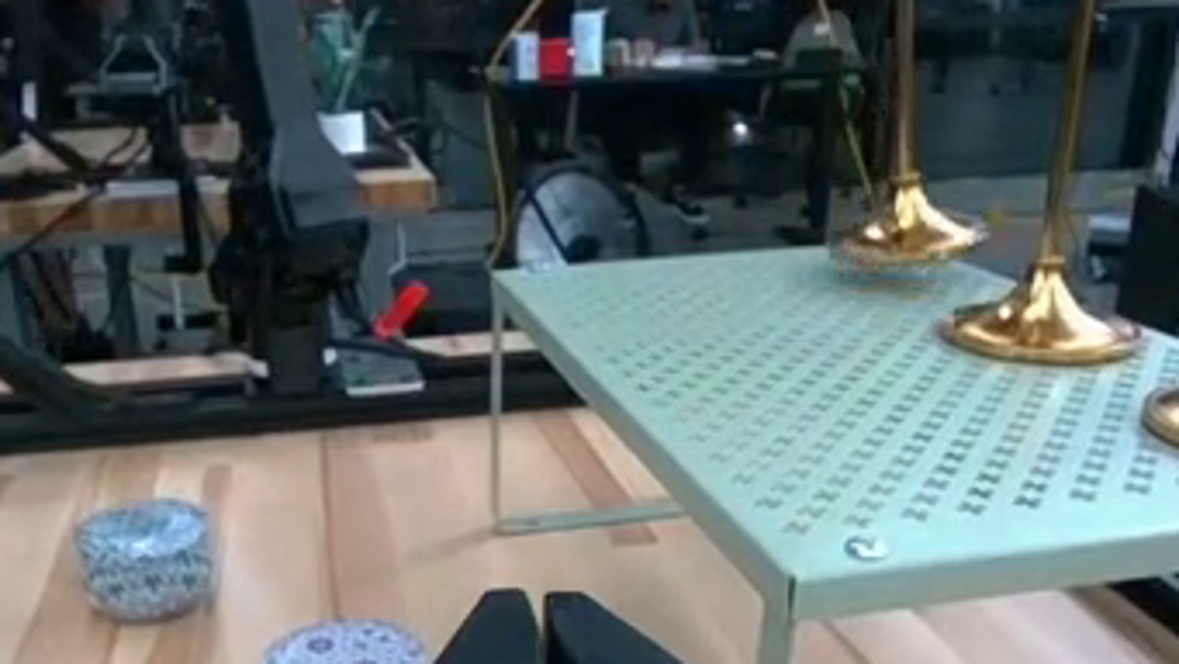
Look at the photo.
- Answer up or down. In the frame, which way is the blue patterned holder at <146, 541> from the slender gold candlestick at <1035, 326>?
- Down.
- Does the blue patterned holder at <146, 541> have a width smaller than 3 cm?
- Nope.
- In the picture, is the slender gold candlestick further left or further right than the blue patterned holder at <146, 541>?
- Right.
